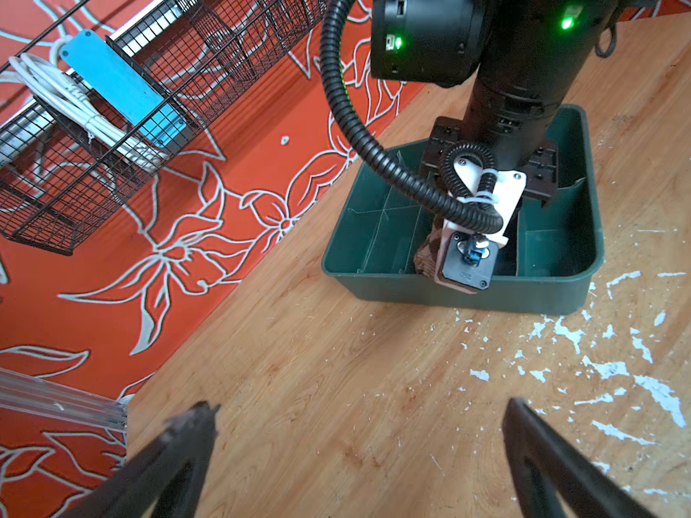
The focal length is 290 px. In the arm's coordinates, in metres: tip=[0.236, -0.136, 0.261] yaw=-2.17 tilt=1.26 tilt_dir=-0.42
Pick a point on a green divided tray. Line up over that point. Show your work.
Green divided tray: at (544, 268)
Spot straight below the gripper: (489, 493)
Error right in the picture: about 0.121 m
Error up in the picture: about 0.188 m
Picture right, in the arm's axes = (cos(yaw), sin(yaw)) = (cos(-2.17), sin(-2.17)) = (-0.564, -0.826)
Picture up, in the arm's axes = (-sin(yaw), cos(yaw)) = (0.826, -0.564)
Move = error right * picture right + error up * picture up = 0.121 * (-0.564, -0.826) + 0.188 * (0.826, -0.564) = (0.087, -0.206) m
New position = tip + move = (0.236, -0.136) + (0.087, -0.206) = (0.323, -0.342) m
Length of the move = sqrt(0.087^2 + (-0.206)^2) = 0.224 m
Lined up before moving (within 0.02 m)? 0.224 >= 0.02, so no
